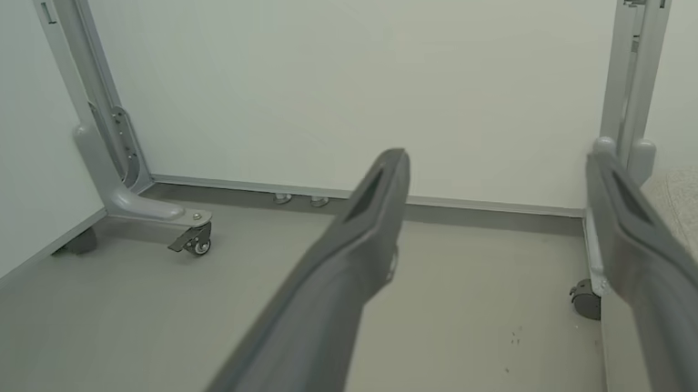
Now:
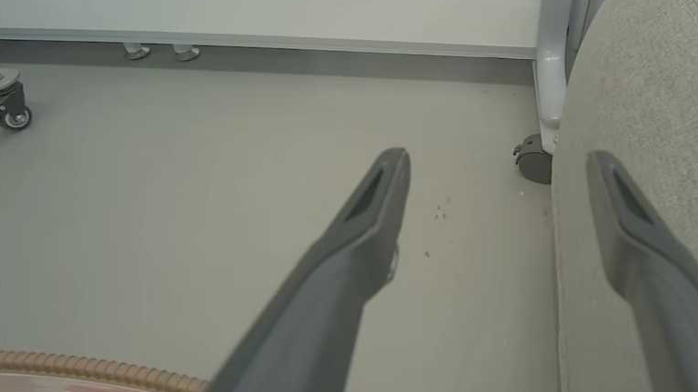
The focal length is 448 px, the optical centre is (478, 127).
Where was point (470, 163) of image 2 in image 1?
[535, 300]
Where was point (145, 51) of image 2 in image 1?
[288, 198]
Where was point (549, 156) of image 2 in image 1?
[598, 298]
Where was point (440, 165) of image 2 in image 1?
[512, 300]
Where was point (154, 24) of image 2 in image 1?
[305, 181]
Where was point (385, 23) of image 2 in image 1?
[472, 188]
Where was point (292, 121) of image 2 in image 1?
[399, 259]
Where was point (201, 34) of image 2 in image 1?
[337, 190]
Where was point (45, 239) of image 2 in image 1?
[228, 342]
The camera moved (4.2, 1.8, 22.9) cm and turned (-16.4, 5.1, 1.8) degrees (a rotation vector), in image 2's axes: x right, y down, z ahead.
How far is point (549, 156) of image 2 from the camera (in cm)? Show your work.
In image 1: (598, 298)
Lens distortion: small
Corrected for the turn = (598, 298) rotated by (16.4, -5.1, -1.8) degrees = (553, 157)
Shift in x = 553 − 549 = 4 px, too small to triangulate
Depth ≈ 53.0 cm
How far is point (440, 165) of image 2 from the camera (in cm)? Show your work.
In image 1: (512, 300)
Lens distortion: small
Corrected for the turn = (512, 300) rotated by (16.4, -5.1, -1.8) degrees = (474, 163)
Shift in x = 474 − 440 = 34 px
Pixels from centre = 474 − 478 = -4 px
Depth = (focal length × move right − pixels from centre × move ahead) / shift = (448 × 4.2 − (-4) × 22.9) / 34 = (1881.6 − (-91.6)) / 34 = 1973.2 / 34 = 58.0 cm
